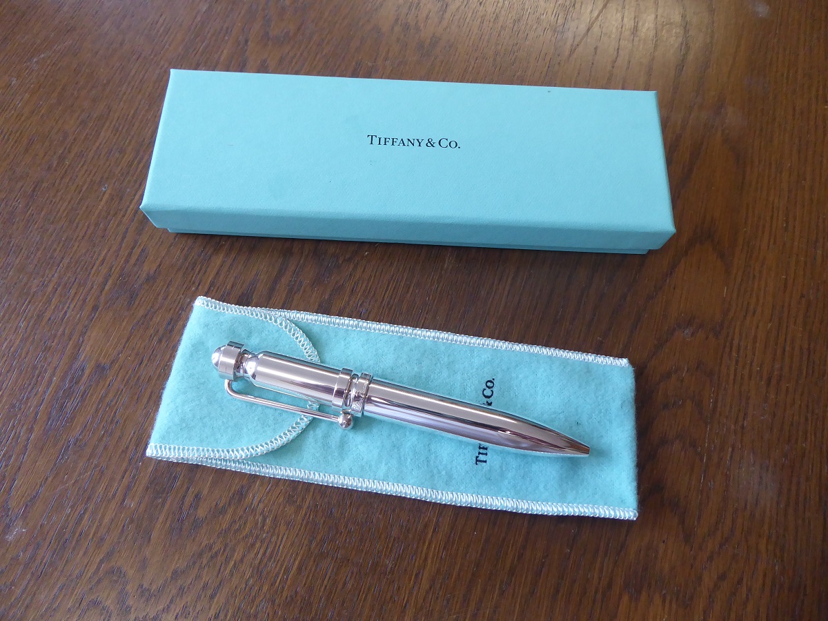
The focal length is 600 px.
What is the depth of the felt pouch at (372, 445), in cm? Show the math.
Edge pixels: (166, 380), (636, 449)
True size across the line of sight ≈ 16.1 cm
Apparent size = √((636 - 166)² + (449 - 380)²) = 475 px
Depth = focal length × true size / apparent size = 600 × 16.1 / 475 = 20.3 cm
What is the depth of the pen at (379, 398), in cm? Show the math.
Edge pixels: (212, 359), (589, 453)
True size across the line of sight ≈ 12.6 cm
Apparent size = √((589 - 212)² + (453 - 359)²) = 389 px
Depth = focal length × true size / apparent size = 600 × 12.6 / 389 = 19.4 cm
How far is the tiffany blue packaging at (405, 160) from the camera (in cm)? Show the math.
Edge pixels: (152, 150), (667, 174)
True size across the line of sight ≈ 19.5 cm
Apparent size = √((667 - 152)² + (174 - 150)²) = 516 px
Depth = focal length × true size / apparent size = 600 × 19.5 / 516 = 22.7 cm
